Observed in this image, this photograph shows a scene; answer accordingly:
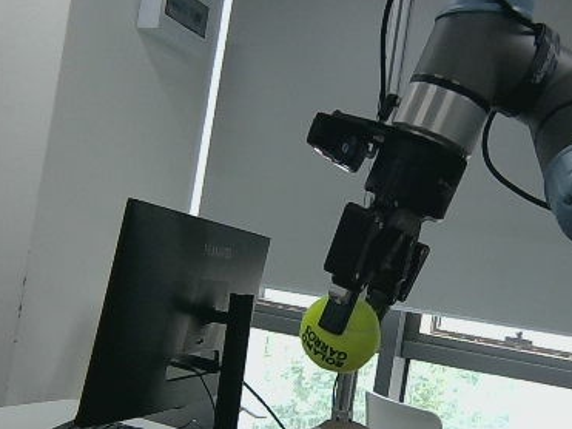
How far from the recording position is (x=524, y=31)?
1.911ft

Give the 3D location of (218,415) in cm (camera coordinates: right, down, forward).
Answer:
(-11.1, 32.9, 116.4)

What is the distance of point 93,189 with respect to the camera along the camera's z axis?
2.38 m

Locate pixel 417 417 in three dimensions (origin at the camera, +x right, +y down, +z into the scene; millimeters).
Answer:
(366, 569, 1950)

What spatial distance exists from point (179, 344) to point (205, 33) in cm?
182.1

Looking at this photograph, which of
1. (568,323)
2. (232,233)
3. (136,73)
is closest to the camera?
(232,233)

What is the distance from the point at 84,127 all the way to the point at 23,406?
3.436 feet

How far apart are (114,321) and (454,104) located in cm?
58.8

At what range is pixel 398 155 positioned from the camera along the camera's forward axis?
0.59 metres

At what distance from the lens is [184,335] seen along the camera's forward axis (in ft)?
3.79

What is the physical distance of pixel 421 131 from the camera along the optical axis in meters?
0.58

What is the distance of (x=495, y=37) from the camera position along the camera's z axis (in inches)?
22.74

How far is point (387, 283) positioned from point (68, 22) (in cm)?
187.7

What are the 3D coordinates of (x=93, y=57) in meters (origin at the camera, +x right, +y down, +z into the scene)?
(-0.589, -0.479, 2.332)

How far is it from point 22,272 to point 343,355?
1.78 meters

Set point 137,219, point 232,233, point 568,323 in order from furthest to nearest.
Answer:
1. point 568,323
2. point 232,233
3. point 137,219

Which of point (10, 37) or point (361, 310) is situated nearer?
point (361, 310)

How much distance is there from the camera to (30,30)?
225.8 cm

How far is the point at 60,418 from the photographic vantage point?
146.4 centimetres

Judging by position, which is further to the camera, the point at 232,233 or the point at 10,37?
the point at 10,37

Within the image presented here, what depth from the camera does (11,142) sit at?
7.378 feet

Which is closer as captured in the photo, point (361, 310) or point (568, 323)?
point (361, 310)

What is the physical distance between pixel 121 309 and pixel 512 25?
25.14 inches
